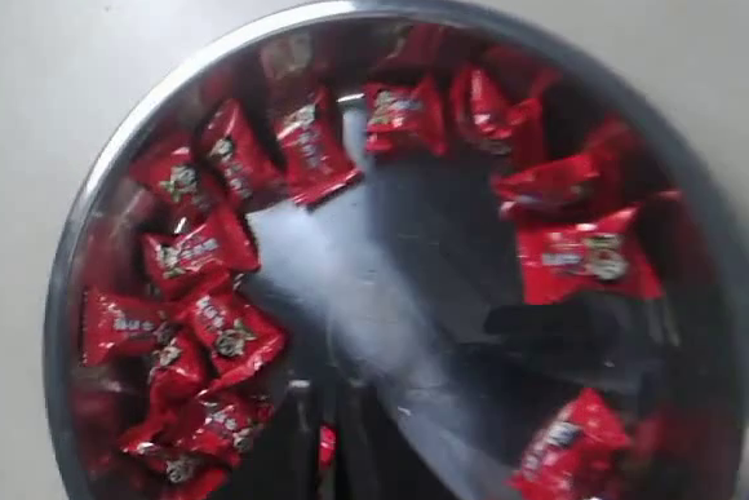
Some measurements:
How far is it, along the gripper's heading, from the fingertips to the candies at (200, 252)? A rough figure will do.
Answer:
Roughly 5 inches
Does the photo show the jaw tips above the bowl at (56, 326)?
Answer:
No
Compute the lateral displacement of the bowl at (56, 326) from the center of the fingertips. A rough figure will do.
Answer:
Left by 4 inches
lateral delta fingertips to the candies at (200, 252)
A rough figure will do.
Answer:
Left by 2 inches
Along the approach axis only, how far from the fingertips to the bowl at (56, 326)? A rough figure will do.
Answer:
Roughly 4 inches
